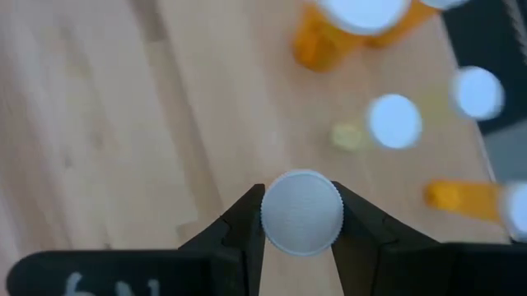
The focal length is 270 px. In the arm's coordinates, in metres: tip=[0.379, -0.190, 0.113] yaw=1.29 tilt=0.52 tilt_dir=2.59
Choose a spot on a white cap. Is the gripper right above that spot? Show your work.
White cap: at (302, 208)
Where the gripper would land: (293, 195)
Offset right in the picture ≈ -0.002 m
Offset up in the picture ≈ -0.004 m
Picture right, in the arm's axes = (cos(yaw), sin(yaw)) = (cos(1.29), sin(1.29)) = (0.277, 0.961)
Picture up, in the arm's axes = (-sin(yaw), cos(yaw)) = (-0.961, 0.277)
Move = offset right × picture right + offset up × picture up = -0.002 × (0.277, 0.961) + (-0.004) × (-0.961, 0.277) = (0.003, -0.003) m
Goal = tip + move = (0.379, -0.190) + (0.003, -0.003) = (0.382, -0.193) m
Length of the move = √(0.003² + (-0.003)²) = 0.004 m
Lined up (within 0.02 m)? 0.004 < 0.02, so yes
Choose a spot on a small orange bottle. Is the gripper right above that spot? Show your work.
Small orange bottle: at (341, 21)
Where the gripper would land: (293, 195)
Offset right in the picture ≈ 0.022 m
Offset up in the picture ≈ 0.077 m
Picture right, in the arm's axes = (cos(yaw), sin(yaw)) = (cos(1.29), sin(1.29)) = (0.277, 0.961)
Picture up, in the arm's axes = (-sin(yaw), cos(yaw)) = (-0.961, 0.277)
Move = offset right × picture right + offset up × picture up = 0.022 × (0.277, 0.961) + 0.077 × (-0.961, 0.277) = (-0.068, 0.042) m
Goal = tip + move = (0.379, -0.190) + (-0.068, 0.042) = (0.311, -0.148) m
Length of the move = √((-0.068)² + 0.042²) = 0.080 m
Lined up (within 0.02 m)? 0.080 ≥ 0.02, so no
